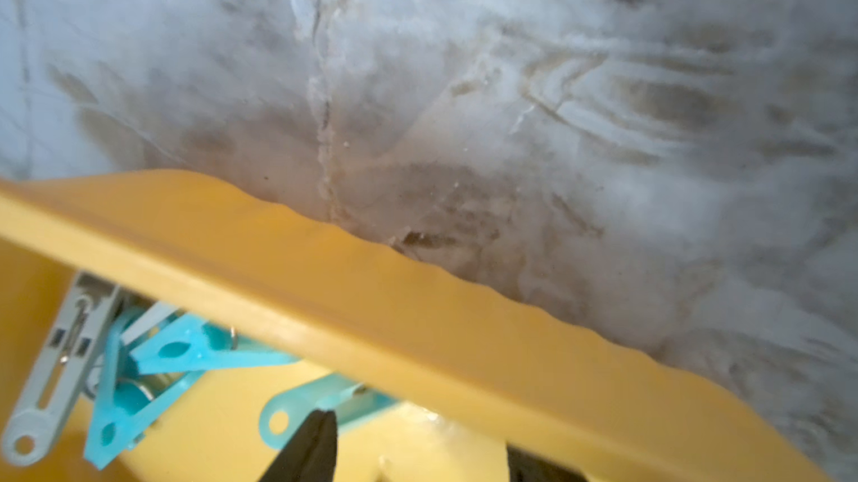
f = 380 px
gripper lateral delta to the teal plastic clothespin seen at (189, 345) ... 7 cm left.
